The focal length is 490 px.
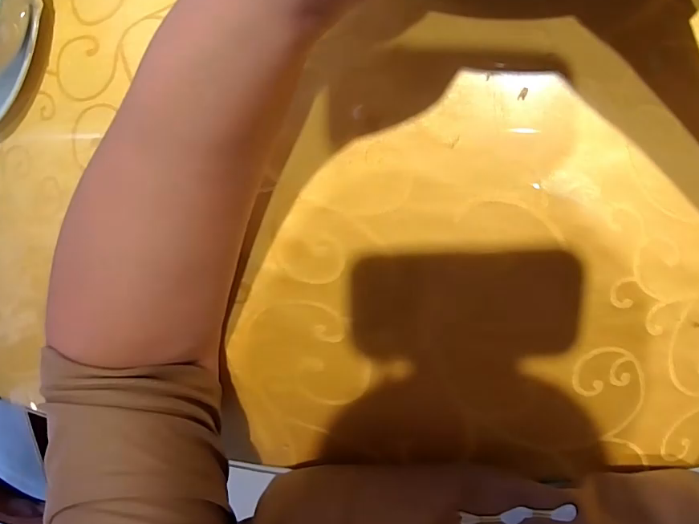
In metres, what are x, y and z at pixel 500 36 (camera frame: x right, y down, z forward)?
(0.074, -0.107, 0.212)

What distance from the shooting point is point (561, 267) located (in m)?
0.228

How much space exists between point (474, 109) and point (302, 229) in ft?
0.349

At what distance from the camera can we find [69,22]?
26.0 cm

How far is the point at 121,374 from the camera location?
204mm

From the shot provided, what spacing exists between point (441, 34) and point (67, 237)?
0.636ft

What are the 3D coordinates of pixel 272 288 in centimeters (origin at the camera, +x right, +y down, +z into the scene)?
(-4.2, 1.5, 26.5)

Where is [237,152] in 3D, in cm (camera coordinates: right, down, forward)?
(-3.6, -3.5, 15.5)

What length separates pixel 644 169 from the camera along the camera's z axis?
8.18 inches

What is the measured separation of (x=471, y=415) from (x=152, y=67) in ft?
0.732

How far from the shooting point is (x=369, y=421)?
10.51 inches

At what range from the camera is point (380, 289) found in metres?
0.251

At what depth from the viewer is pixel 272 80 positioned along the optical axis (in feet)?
0.444

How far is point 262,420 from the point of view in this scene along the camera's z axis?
28.4 centimetres

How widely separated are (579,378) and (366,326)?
0.118 meters

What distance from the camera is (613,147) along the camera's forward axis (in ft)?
0.688

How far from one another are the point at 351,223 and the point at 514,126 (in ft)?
0.309
